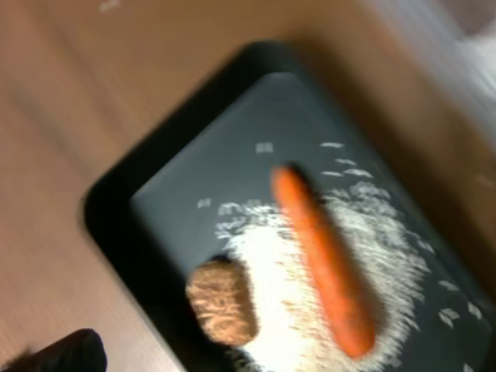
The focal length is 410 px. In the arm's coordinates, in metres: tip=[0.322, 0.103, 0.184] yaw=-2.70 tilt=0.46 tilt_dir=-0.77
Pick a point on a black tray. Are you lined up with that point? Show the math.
Black tray: at (262, 104)
Spot straight below the gripper: (342, 249)
Offset right in the image ≈ -0.058 m
Offset up in the image ≈ 0.099 m
Image right, in the arm's axes = (cos(yaw), sin(yaw)) = (cos(-2.70), sin(-2.70)) = (-0.904, -0.427)
Image up, in the arm's axes = (-sin(yaw), cos(yaw)) = (0.427, -0.904)
Move = offset right * image right + offset up * image up = -0.058 * (-0.904, -0.427) + 0.099 * (0.427, -0.904) = (0.095, -0.065) m
Target = tip + move = (0.322, 0.103) + (0.095, -0.065) = (0.417, 0.038) m
Length of the move = sqrt(0.095^2 + (-0.065)^2) = 0.115 m
Lined up (within 0.02 m)? 0.115 >= 0.02, so no
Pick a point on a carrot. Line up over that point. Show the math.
Carrot: at (335, 273)
Spot straight below the gripper: (342, 249)
Offset right in the image ≈ -0.004 m
Offset up in the image ≈ -0.015 m
Image right, in the arm's axes = (cos(yaw), sin(yaw)) = (cos(-2.70), sin(-2.70)) = (-0.904, -0.427)
Image up, in the arm's axes = (-sin(yaw), cos(yaw)) = (0.427, -0.904)
Move = offset right * image right + offset up * image up = -0.004 * (-0.904, -0.427) + (-0.015) * (0.427, -0.904) = (-0.003, 0.015) m
Target = tip + move = (0.322, 0.103) + (-0.003, 0.015) = (0.319, 0.118) m
Length of the move = sqrt((-0.003)^2 + 0.015^2) = 0.015 m
Lined up before the move (within 0.02 m)? 0.015 < 0.02, so yes
